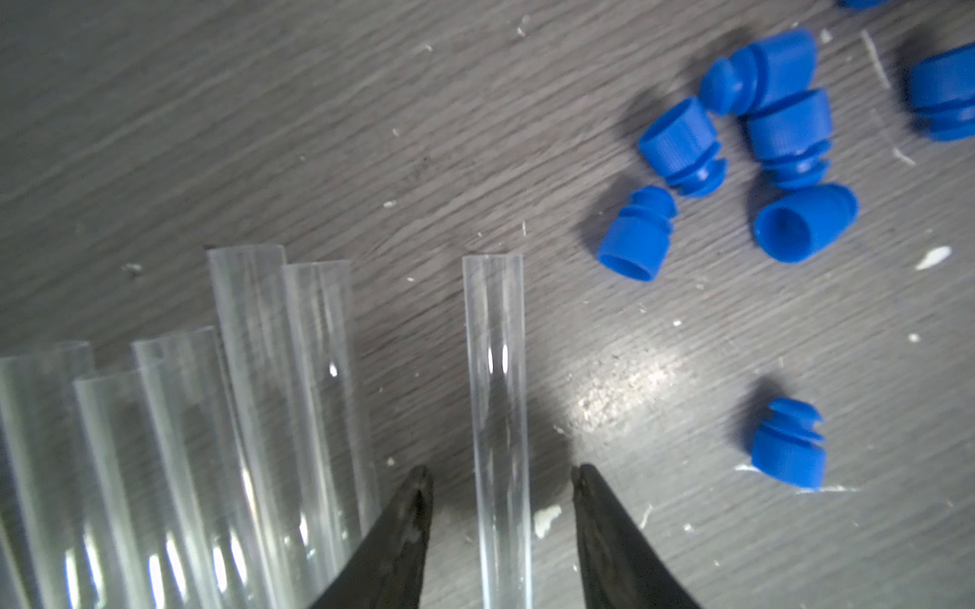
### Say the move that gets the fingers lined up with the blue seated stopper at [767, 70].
2.5 inches to the right, 3.8 inches up.

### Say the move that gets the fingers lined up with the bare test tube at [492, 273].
0.0 inches to the right, 2.0 inches up.

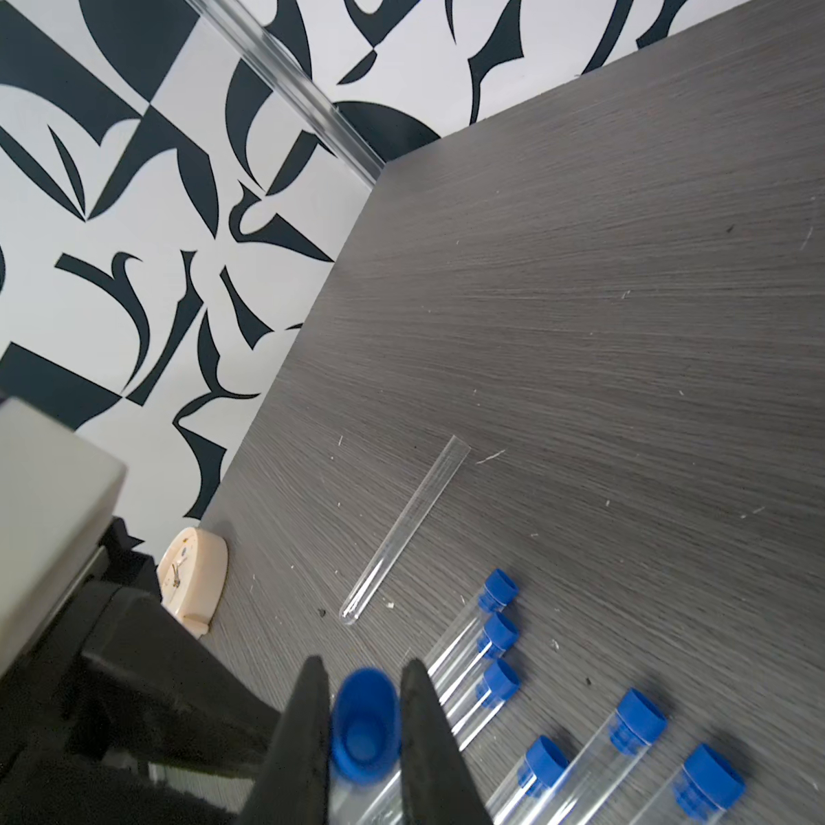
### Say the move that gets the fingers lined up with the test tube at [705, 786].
4.4 inches to the right, 3.6 inches down.

